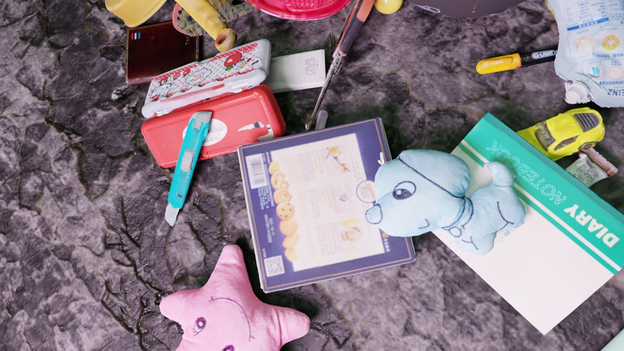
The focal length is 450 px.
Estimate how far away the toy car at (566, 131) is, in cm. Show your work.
Edge pixels: (529, 142), (601, 115)
Actual size across the view ≈ 8.7 cm
Apparent size = √((601 - 529)² + (142 - 115)²) = 77 px
Distance = focal length · actual size / apparent size = 450 · 8.7 / 77 = 50.8 cm
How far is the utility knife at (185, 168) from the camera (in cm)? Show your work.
Edge pixels: (203, 111), (169, 224)
Actual size across the view ≈ 15.9 cm
Apparent size = √((203 - 169)² + (224 - 111)²) = 118 px
Distance = focal length · actual size / apparent size = 450 · 15.9 / 118 = 60.6 cm
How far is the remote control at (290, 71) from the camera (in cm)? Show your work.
Edge pixels: (263, 81), (326, 72)
Actual size across the view ≈ 8.8 cm
Apparent size = √((326 - 263)² + (81 - 72)²) = 64 px
Distance = focal length · actual size / apparent size = 450 · 8.8 / 64 = 61.9 cm
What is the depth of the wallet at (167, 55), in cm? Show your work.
Edge pixels: (125, 54), (201, 54)
Actual size across the view ≈ 11.5 cm
Apparent size = 201 - 125 = 76 px
Distance = focal length · actual size / apparent size = 450 · 11.5 / 76 = 68.1 cm
